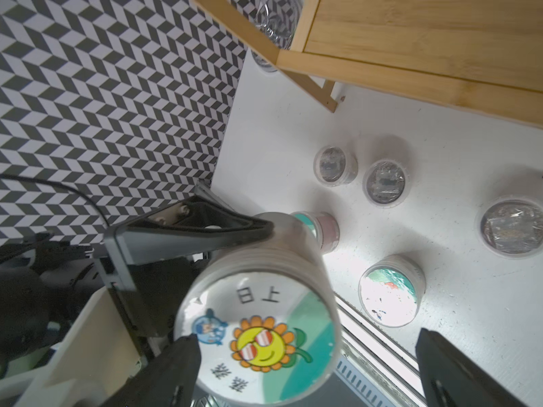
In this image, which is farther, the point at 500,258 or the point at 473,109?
the point at 500,258

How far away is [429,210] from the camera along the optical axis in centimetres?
33.3

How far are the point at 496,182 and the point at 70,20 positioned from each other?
26.76 inches

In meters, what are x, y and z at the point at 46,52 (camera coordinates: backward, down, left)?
(-0.408, -0.219, 0.350)

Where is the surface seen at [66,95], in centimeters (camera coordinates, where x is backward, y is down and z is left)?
(-44.4, -17.3, 35.2)

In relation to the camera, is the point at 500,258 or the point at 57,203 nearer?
the point at 500,258

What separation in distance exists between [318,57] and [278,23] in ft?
1.05

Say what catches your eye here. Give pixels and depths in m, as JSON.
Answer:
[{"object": "white sunflower-sticker lid", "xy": [260, 338], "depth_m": 0.116}]

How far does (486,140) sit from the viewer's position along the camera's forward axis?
0.957 feet

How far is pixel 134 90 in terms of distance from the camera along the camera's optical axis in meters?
0.51

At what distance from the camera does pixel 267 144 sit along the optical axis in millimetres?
544

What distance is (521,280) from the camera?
262 millimetres

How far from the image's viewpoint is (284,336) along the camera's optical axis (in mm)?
114

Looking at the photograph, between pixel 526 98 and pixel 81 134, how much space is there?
2.103 ft

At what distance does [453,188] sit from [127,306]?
405mm

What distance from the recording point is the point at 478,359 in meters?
0.29

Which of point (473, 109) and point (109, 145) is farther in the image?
point (109, 145)

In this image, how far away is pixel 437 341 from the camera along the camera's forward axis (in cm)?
7.3
